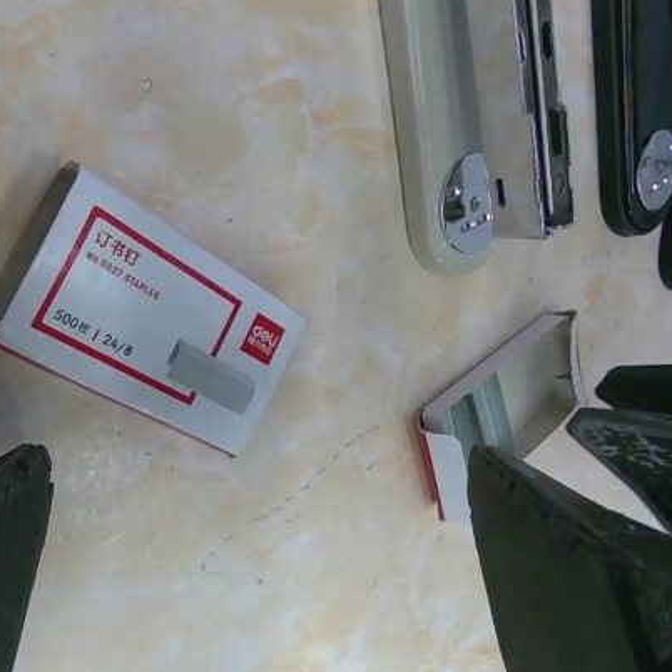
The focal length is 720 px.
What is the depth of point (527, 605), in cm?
11.7
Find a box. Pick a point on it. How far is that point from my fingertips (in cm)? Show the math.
Where the fingertips would meet: pixel (257, 465), depth ~ 14.9 cm
Box: pixel (119, 308), depth ~ 14.8 cm
Forward = object depth - fingertip depth = 14.8 - 14.9 = -0.1 cm
Right of the fingertips ~ -2.8 cm
Down from the fingertips ~ -3.2 cm
Distance = sqrt(forward**2 + right**2 + down**2) = sqrt((-0.1)**2 + (-2.8)**2 + (-3.2)**2) = 4.3 cm
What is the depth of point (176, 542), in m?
0.185
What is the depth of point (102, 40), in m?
0.148
